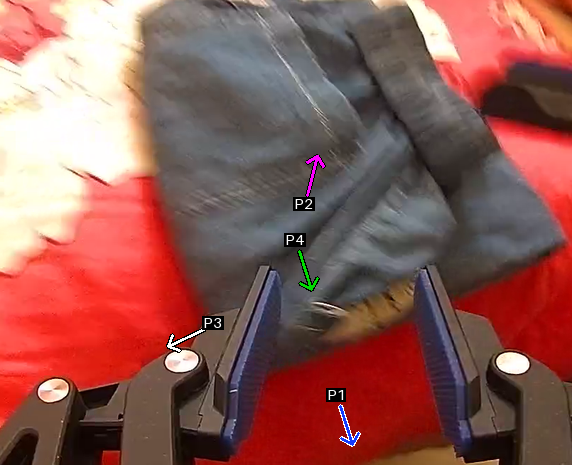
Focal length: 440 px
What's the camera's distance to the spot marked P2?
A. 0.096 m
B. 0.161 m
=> B. 0.161 m
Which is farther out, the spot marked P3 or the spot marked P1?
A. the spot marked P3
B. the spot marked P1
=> B. the spot marked P1
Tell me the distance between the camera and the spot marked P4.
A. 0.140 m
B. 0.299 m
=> A. 0.140 m
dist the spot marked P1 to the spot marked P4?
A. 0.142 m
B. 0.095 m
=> B. 0.095 m
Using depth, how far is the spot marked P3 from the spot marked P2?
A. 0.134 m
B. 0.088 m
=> B. 0.088 m
